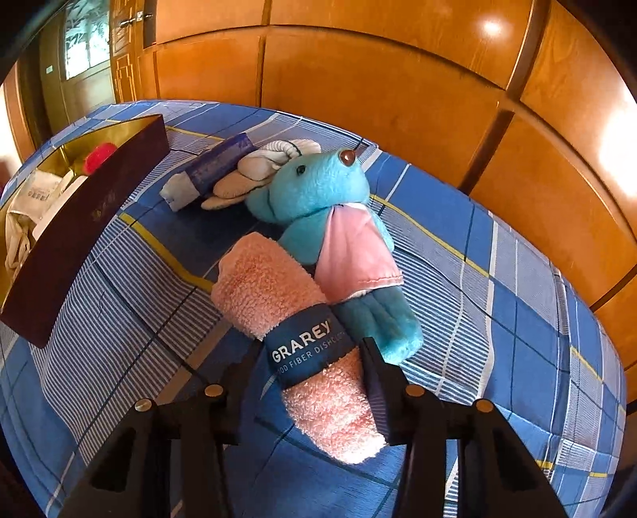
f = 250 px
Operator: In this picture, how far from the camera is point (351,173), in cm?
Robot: Close to 12.9 cm.
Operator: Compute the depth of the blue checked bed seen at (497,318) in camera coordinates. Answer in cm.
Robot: The blue checked bed seen at (497,318) sits about 17.2 cm away.
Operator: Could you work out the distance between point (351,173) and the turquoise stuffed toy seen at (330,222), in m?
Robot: About 0.031 m.
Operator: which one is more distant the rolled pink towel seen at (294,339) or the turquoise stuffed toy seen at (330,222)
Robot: Looks like the turquoise stuffed toy.
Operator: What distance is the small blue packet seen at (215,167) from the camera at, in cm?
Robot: The depth is 15.4 cm.
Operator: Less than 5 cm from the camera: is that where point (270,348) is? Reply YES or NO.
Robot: NO.
